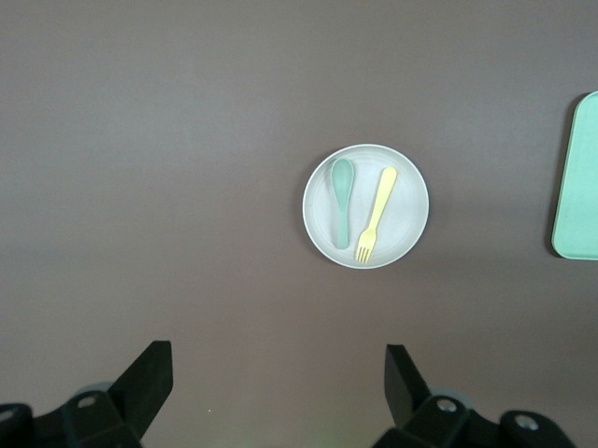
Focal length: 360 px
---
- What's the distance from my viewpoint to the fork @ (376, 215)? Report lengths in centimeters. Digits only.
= 58.8
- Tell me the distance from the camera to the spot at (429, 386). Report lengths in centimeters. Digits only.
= 64.7
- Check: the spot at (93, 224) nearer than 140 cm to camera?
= Yes
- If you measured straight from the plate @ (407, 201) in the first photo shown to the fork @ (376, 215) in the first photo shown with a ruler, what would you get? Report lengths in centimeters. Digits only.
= 5.7
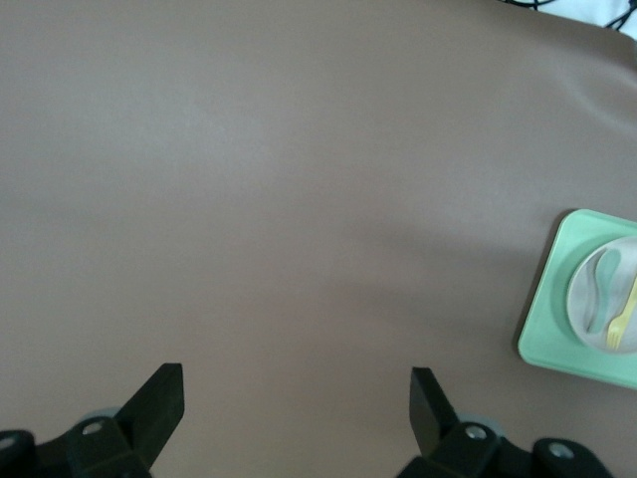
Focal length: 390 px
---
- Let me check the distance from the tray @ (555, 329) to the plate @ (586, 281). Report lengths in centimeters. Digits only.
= 9.2
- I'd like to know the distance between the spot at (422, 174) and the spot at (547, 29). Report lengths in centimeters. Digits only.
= 28.4
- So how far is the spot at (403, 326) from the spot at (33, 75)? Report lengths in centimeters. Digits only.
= 67.3
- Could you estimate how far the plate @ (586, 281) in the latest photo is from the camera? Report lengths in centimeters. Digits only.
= 61.7
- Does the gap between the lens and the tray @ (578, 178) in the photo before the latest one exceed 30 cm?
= Yes
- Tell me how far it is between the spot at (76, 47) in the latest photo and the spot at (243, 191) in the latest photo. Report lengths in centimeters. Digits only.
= 31.3
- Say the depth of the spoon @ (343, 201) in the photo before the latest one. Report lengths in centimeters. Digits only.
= 58.2
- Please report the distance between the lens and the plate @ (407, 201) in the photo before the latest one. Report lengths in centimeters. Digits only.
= 58.9
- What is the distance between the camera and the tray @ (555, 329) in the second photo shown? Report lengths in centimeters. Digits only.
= 63.8
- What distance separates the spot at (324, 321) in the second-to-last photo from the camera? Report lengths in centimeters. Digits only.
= 63.1
